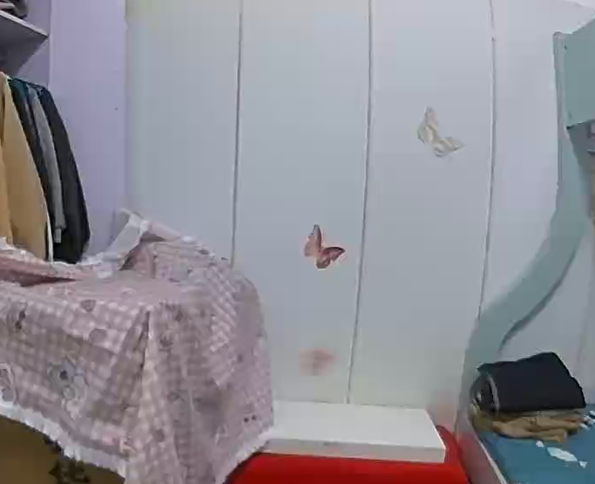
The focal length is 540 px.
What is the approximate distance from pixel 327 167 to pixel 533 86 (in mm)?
757

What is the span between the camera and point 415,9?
64.29 inches

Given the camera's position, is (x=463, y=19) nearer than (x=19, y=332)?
No

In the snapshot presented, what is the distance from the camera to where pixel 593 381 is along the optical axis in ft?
5.456

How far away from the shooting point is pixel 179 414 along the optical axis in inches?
39.60

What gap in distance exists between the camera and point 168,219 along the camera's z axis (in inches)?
66.99

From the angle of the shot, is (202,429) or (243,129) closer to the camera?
(202,429)

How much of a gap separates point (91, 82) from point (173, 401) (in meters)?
1.120

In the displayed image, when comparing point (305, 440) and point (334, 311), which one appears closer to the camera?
point (305, 440)

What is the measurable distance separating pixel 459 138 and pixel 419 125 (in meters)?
0.132

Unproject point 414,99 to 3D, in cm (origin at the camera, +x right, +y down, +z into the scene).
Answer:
(37.4, -46.2, 165.5)

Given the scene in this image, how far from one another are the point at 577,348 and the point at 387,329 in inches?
26.97

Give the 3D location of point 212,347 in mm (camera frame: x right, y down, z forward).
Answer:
(-198, 247, 1239)

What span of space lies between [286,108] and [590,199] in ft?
3.360

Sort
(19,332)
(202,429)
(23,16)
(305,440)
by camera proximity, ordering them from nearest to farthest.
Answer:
(19,332)
(202,429)
(305,440)
(23,16)

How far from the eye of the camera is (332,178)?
1683mm

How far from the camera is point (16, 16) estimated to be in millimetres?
1448

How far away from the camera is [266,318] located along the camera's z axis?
1719mm

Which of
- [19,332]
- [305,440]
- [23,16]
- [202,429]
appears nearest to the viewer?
[19,332]

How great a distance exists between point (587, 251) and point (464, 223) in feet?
1.481

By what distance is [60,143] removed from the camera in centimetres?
150.0

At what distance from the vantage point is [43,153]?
139.7 cm

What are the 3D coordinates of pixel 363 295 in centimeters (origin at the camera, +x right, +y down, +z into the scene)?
(21.0, 16.3, 170.2)
